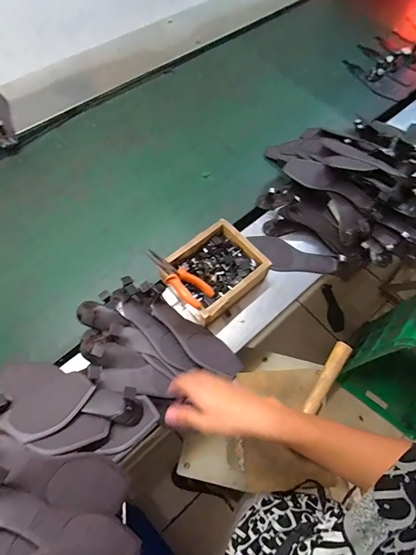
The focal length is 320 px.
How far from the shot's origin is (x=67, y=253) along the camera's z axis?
29.99 inches

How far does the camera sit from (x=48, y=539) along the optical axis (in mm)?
389

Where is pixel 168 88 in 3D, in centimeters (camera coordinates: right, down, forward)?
(-12.3, -59.6, 102.2)

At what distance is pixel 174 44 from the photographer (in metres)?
1.120

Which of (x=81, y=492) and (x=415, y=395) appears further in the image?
(x=415, y=395)

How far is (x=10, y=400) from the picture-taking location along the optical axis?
1.571ft

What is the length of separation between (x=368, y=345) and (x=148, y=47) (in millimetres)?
1313

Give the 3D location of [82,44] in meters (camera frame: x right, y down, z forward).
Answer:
(-0.670, -1.239, 1.725)

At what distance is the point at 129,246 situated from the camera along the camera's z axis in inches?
31.07

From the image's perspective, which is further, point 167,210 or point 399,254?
point 167,210

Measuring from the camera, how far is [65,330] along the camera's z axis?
665mm

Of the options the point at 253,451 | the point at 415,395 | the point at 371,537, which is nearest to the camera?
the point at 371,537

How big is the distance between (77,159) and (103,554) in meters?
0.868

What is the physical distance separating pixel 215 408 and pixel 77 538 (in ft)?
0.767

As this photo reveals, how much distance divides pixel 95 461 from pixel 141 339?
20.1 cm

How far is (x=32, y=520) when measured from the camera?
39.2 centimetres

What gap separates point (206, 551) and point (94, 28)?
8.015 ft

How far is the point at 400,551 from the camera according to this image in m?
0.226

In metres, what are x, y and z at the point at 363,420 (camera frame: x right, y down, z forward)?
(0.621, 0.572, 1.294)

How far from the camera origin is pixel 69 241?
773 mm

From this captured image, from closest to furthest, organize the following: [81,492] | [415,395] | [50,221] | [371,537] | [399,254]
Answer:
[371,537] < [81,492] < [399,254] < [50,221] < [415,395]

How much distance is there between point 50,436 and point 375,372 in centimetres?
129.0

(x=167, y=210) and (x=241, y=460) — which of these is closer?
(x=241, y=460)
